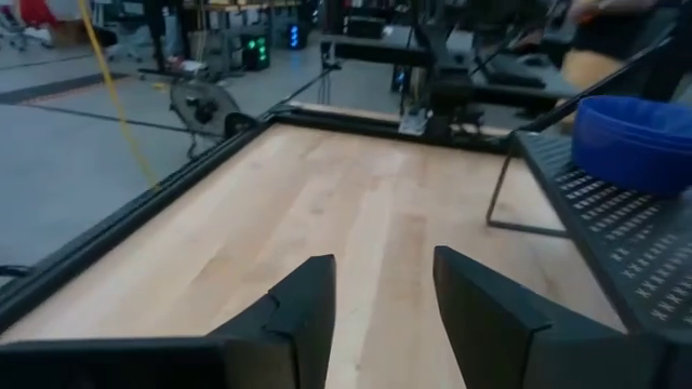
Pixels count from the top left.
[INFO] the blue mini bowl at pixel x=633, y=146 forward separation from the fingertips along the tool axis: 0.193 meters
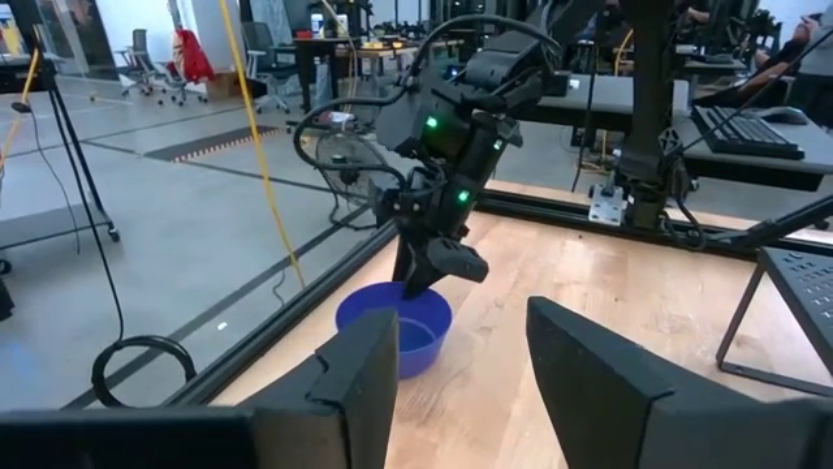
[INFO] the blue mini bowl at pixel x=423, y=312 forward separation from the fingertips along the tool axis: 0.317 meters
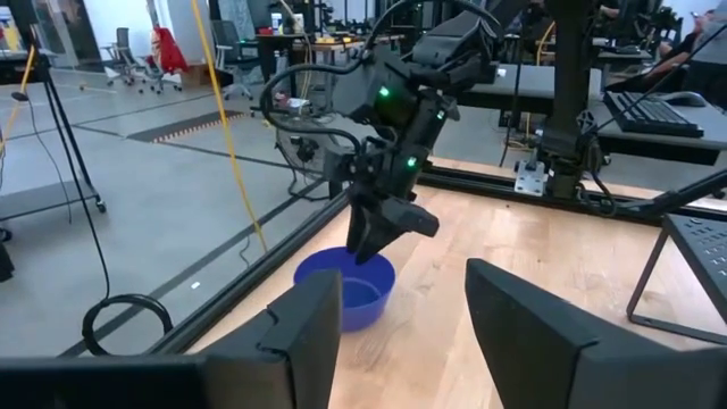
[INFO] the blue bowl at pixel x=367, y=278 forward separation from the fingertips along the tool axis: 0.317 meters
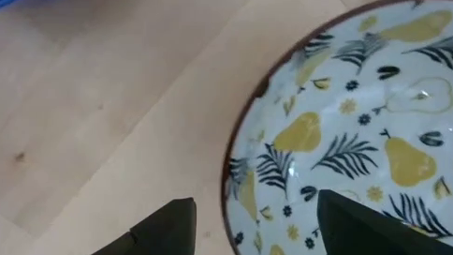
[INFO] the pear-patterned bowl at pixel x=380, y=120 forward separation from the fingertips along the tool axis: 0.033 meters
